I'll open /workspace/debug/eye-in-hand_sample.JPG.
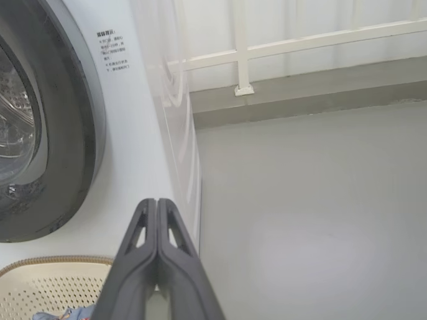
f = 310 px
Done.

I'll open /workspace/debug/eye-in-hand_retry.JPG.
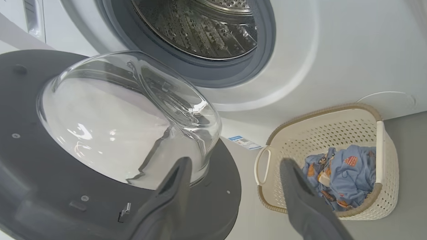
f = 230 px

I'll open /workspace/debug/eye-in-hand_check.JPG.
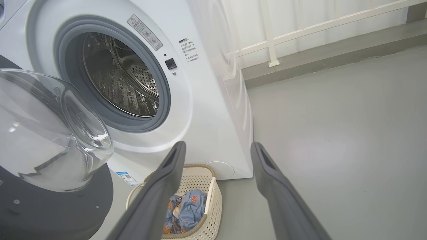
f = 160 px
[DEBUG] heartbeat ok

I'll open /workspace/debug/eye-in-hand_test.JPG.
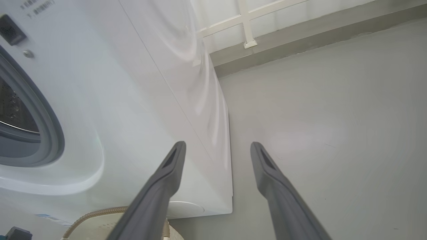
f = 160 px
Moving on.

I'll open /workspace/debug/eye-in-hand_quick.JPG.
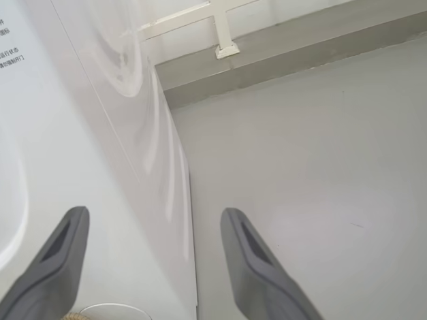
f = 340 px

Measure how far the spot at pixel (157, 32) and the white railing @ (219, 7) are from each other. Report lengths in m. 0.21 meters
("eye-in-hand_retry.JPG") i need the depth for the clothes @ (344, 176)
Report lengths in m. 0.41 meters
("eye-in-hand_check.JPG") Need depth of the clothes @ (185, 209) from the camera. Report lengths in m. 0.48 meters
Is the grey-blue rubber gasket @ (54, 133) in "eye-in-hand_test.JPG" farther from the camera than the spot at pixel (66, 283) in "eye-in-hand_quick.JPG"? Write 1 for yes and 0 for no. 1
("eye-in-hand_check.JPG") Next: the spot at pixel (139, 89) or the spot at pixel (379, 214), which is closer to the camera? the spot at pixel (379, 214)
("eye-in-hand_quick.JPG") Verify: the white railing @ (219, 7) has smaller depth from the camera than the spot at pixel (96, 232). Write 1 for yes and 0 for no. 0
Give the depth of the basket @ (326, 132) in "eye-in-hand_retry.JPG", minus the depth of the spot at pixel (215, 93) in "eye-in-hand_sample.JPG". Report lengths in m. -0.83 meters
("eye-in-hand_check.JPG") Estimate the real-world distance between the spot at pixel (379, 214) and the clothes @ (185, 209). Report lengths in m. 0.51 meters
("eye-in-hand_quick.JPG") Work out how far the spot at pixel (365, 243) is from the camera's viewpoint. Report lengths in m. 0.59 meters
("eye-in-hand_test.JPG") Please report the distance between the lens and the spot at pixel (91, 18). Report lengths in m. 0.12 meters
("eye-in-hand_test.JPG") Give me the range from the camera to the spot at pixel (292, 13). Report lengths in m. 0.95 meters
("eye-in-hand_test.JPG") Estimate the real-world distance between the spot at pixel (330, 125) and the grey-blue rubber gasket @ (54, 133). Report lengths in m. 0.65 meters
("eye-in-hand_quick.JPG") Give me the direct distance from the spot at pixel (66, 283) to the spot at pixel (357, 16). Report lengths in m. 1.25 meters
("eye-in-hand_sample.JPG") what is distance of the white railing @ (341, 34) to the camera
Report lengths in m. 1.28 meters
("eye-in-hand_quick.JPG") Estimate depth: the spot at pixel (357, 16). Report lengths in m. 1.14 meters
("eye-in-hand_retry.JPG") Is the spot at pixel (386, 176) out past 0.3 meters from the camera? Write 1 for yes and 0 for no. 1
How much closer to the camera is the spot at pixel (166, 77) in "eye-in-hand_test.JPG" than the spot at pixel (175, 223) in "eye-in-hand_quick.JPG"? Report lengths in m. 0.31 meters
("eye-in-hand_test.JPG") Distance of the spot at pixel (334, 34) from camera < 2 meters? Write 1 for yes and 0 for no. 1
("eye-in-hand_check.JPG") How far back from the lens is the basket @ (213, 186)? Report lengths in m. 0.47 meters
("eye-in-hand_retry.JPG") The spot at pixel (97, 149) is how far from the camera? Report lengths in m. 0.28 meters
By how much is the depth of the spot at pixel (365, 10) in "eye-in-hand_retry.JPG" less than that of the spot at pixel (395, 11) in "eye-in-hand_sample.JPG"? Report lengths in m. 0.95 meters
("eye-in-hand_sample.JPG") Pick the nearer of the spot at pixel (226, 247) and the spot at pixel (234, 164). the spot at pixel (226, 247)
